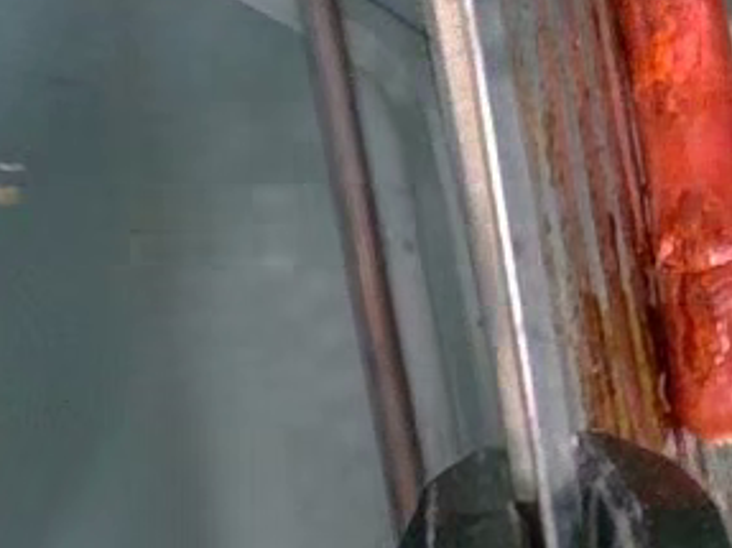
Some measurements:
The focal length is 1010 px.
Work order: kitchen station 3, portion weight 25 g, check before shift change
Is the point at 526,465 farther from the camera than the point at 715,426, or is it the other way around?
the point at 715,426

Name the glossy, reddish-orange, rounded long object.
it looks like a sausage

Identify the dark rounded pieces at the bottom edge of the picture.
likely the gripper's fingertips

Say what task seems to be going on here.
probably cooking or handling food

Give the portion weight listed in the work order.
25 g

